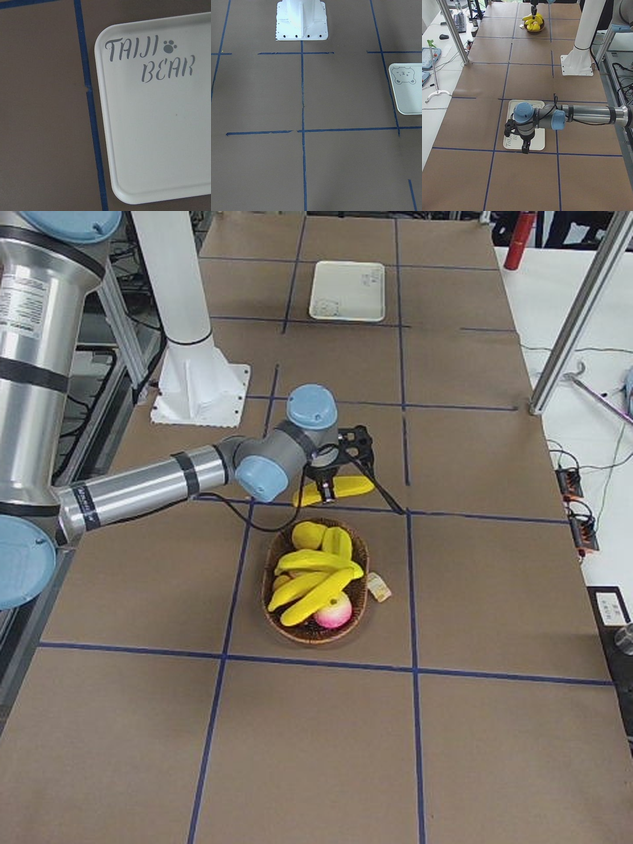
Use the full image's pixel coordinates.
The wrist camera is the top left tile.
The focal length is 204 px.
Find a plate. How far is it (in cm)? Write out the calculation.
Pixel: (167, 132)
Endpoints: (155, 19), (178, 198)
Size in the image = √((178 - 155)² + (198 - 19)²) = 180 px
Physical size ≈ 27.4 cm
Depth = focal length × physical size / size in the image = 204 × 27.4 / 180 = 31.1 cm
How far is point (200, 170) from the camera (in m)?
0.318
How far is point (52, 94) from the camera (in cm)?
31.0
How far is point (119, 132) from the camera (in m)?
0.312
